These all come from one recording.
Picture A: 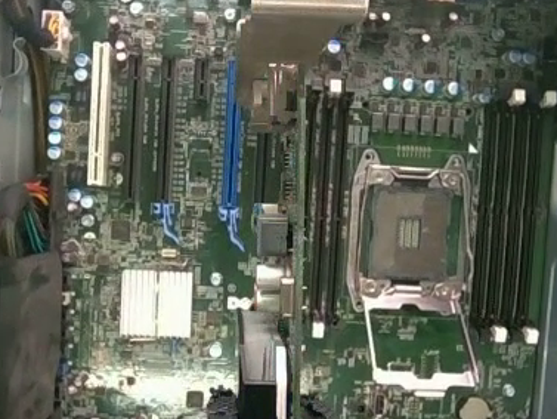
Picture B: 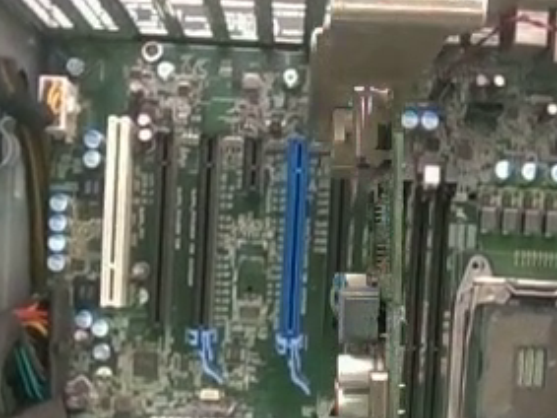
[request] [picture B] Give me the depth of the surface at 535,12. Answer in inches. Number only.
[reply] 13.6
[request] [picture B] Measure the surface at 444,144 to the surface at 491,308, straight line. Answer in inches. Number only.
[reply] 3.2
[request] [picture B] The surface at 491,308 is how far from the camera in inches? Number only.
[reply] 14.2
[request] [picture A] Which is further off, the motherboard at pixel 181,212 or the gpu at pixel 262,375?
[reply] motherboard
